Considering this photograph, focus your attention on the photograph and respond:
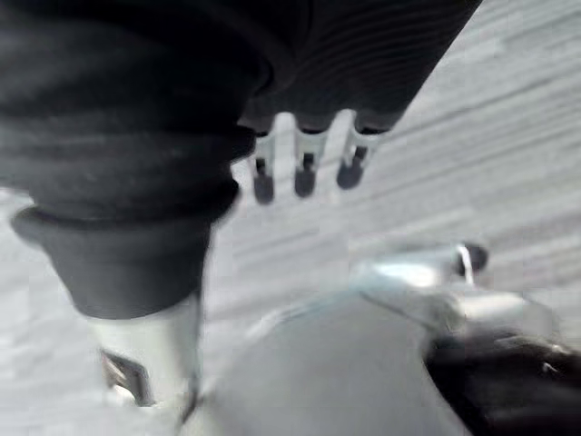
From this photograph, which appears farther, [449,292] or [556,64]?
[556,64]

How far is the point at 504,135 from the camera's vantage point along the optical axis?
0.445m

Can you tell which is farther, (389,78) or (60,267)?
(389,78)

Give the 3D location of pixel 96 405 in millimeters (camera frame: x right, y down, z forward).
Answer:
(-446, 423, 652)

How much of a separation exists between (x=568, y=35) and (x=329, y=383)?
674 mm

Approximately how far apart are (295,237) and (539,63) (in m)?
0.500

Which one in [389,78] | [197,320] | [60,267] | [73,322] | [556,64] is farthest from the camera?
[73,322]

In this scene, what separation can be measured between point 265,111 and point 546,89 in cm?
56.1

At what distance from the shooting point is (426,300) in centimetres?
18.7

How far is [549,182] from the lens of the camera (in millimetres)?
414

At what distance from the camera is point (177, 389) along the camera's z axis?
0.231 feet

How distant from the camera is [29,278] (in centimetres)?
81.4

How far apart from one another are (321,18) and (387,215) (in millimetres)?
462

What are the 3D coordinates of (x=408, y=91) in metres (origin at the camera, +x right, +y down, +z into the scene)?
(0.049, -0.053, 0.108)

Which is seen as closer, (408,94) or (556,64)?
(408,94)

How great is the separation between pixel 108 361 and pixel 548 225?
0.553m

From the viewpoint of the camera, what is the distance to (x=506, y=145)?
1.451 feet

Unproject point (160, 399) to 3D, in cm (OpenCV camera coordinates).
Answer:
(-3.1, 4.4, 7.0)

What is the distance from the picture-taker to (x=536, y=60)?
446mm

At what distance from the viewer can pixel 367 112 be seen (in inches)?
4.76

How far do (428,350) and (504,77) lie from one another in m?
0.548

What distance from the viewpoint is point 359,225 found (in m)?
0.503

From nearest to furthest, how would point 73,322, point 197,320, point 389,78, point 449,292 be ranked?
point 197,320, point 389,78, point 449,292, point 73,322
